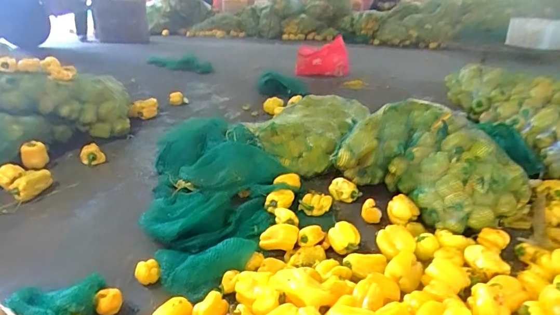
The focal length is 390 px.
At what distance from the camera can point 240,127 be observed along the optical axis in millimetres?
1628

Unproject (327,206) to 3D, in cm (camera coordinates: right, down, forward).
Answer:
(16.4, 17.0, 136.4)

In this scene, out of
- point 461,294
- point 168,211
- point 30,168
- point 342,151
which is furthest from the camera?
point 30,168

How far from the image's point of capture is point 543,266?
3.615 ft

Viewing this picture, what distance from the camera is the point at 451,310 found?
2.605 ft

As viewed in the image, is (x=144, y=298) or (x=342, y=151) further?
(x=342, y=151)

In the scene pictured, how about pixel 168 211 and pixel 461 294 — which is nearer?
pixel 461 294

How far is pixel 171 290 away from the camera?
1.039m

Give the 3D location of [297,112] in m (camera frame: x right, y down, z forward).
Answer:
(0.086, -0.222, 1.947)

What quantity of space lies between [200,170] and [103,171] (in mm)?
467

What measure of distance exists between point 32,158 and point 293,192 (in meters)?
1.067

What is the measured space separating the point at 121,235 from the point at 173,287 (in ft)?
1.037

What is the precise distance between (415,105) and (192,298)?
101.8 centimetres

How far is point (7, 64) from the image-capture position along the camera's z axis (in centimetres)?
168.6

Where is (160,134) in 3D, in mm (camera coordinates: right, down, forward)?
(-572, -108, 1884)

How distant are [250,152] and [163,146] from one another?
452mm

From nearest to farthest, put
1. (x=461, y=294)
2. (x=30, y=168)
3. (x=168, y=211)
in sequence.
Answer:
(x=461, y=294)
(x=168, y=211)
(x=30, y=168)

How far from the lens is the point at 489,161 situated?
4.379 feet

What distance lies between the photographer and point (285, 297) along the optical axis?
85.4 centimetres

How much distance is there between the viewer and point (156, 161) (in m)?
1.649

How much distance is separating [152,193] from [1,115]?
733mm

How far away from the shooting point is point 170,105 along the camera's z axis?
233.1cm
